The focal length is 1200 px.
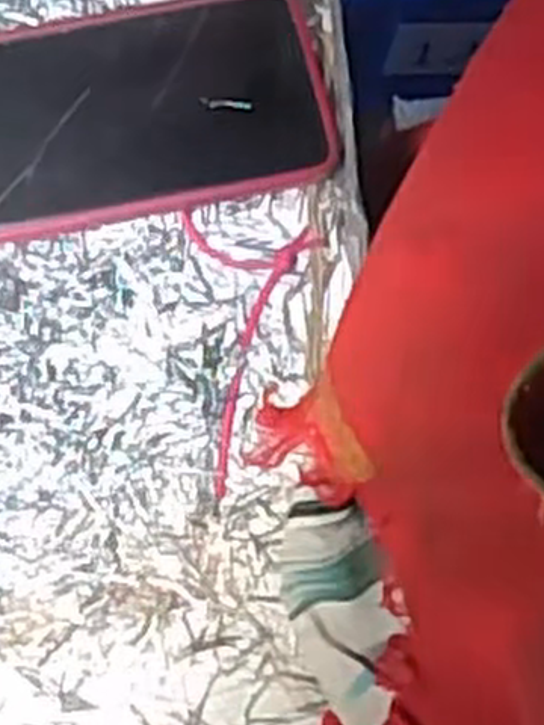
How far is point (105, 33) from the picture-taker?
0.42m

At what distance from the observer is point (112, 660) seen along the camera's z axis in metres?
0.39

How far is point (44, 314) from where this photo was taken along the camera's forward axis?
16.00 inches

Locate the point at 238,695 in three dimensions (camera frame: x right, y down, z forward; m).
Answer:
(-0.011, 0.105, 0.388)

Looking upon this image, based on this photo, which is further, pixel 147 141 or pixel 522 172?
pixel 147 141

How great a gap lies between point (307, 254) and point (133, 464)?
0.312ft

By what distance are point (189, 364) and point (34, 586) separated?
0.09 meters

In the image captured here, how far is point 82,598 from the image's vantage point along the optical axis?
39.0 centimetres

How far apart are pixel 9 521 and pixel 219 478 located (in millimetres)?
70

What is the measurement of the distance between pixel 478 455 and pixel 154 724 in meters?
0.15

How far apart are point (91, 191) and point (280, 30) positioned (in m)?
0.09

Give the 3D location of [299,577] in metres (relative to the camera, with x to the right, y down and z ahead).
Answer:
(0.007, 0.058, 0.331)

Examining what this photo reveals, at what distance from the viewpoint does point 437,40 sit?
106.3 cm

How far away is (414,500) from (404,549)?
0.01 metres

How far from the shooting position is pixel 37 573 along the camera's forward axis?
390 millimetres

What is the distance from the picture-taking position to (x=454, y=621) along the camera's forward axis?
1.016 feet

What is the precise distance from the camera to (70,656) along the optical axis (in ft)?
1.26

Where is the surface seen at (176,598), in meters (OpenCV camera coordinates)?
(-0.031, 0.076, 0.393)

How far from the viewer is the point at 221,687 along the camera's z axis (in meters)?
0.39

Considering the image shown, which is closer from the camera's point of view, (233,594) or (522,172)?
(522,172)
